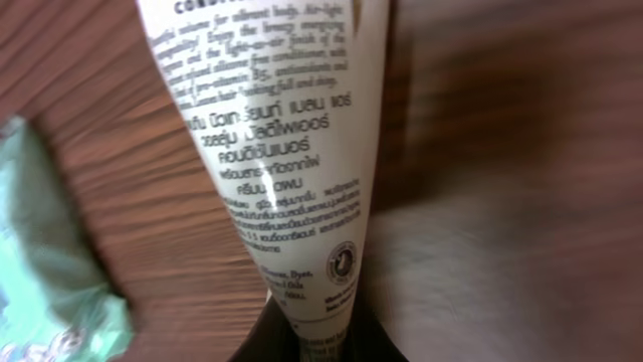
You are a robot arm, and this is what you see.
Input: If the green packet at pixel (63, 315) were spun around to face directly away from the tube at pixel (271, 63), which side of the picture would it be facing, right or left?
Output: left
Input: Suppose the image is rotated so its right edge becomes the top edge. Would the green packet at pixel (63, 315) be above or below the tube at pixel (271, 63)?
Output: below
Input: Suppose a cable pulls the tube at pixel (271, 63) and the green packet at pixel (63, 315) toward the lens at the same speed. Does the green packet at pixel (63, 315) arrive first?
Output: no
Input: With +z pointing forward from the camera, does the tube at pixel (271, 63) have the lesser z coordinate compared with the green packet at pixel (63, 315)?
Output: yes
